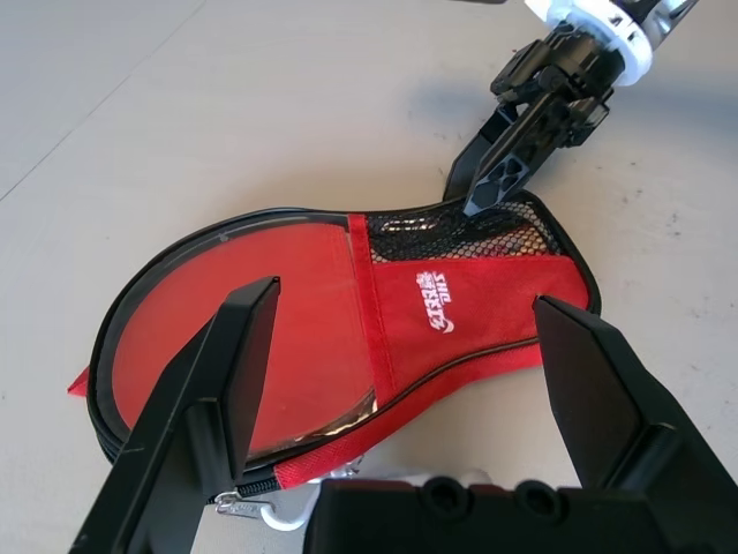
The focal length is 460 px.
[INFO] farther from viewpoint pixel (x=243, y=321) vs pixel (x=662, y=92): Pixel (x=662, y=92).
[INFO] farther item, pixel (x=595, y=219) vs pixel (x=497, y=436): Pixel (x=595, y=219).
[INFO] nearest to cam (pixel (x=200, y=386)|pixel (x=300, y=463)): Pixel (x=200, y=386).
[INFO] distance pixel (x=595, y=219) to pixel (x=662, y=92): 15.9 cm.
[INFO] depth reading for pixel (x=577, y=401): 10.1 cm.
